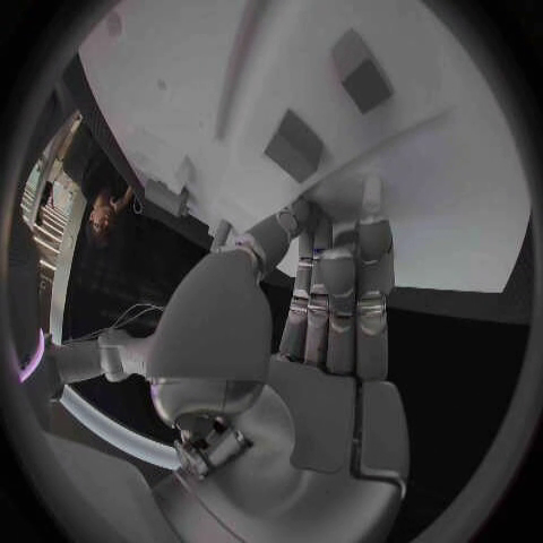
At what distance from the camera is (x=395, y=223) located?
0.281 ft

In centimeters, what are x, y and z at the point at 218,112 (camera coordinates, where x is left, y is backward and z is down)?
(2.9, -6.1, -6.8)

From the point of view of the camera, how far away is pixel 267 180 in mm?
102

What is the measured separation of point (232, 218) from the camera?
0.552 ft

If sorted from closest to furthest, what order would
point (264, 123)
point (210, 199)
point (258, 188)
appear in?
point (264, 123) < point (258, 188) < point (210, 199)

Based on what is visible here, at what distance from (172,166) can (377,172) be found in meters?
0.158

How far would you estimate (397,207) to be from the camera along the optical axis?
0.074 m

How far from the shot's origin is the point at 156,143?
0.315ft

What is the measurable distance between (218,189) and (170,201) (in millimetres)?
76

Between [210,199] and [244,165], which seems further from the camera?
[210,199]

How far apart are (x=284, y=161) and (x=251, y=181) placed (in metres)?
0.066

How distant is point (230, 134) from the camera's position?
8.0cm

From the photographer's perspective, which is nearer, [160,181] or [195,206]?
[160,181]

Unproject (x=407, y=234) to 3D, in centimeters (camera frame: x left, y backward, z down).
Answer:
(-9.9, -8.7, -2.2)

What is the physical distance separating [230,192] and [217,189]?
16 mm

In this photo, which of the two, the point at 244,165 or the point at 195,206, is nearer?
the point at 244,165

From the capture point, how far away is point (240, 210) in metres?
0.160

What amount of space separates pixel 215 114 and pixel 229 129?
1.6 centimetres

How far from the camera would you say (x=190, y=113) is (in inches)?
2.58

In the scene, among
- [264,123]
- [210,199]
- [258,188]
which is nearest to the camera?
[264,123]

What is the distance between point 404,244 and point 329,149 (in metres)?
0.092

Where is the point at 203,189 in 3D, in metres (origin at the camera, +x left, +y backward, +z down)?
(0.083, -0.158, -0.077)

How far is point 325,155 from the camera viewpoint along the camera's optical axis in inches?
2.52
